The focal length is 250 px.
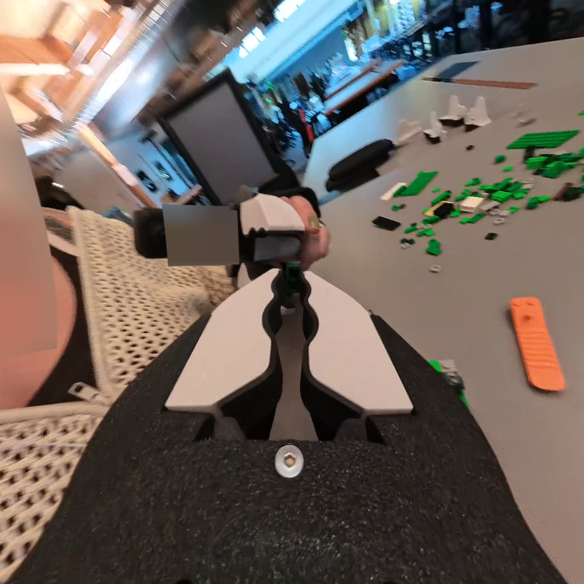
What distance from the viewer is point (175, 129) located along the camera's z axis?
69.7 cm

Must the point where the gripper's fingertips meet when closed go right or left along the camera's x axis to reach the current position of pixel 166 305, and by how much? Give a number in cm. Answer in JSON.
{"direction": "left", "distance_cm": 15.4}

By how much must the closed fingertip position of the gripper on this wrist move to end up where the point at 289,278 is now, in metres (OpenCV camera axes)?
(-0.002, 0.002, -0.011)

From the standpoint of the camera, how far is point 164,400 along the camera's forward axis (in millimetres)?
64

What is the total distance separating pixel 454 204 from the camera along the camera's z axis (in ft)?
1.094

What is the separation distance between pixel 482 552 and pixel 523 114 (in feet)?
2.000

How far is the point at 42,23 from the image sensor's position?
3.309 metres

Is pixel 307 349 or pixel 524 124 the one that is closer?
pixel 307 349

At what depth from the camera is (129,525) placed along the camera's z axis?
0.041 meters

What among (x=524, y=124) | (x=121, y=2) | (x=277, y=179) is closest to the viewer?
(x=524, y=124)

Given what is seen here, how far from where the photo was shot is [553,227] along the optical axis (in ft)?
0.770

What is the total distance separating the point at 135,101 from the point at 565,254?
6324mm

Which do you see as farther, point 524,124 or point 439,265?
point 524,124

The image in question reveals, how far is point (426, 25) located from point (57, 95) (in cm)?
625.8

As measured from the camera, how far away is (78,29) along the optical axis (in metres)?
3.680

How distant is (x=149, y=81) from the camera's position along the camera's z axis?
14.099 ft

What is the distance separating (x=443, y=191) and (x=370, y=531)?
1.440 feet

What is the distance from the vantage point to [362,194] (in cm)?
51.6

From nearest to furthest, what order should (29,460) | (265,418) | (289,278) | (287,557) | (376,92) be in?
(287,557), (289,278), (29,460), (265,418), (376,92)

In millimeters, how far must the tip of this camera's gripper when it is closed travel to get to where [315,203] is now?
122

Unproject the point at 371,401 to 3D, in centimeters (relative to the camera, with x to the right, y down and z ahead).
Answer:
(2.1, 2.9, 6.5)

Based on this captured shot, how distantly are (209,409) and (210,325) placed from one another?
3.3 cm

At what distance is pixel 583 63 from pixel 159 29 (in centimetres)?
526.7

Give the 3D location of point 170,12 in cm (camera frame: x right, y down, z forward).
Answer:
(-173.1, -397.1, 348.2)

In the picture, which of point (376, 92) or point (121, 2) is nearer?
point (376, 92)

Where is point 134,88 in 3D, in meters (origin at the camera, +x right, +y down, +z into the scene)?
(-2.777, -3.599, 4.330)

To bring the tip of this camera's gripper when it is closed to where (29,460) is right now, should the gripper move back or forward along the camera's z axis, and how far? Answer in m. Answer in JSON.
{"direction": "forward", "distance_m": 0.026}
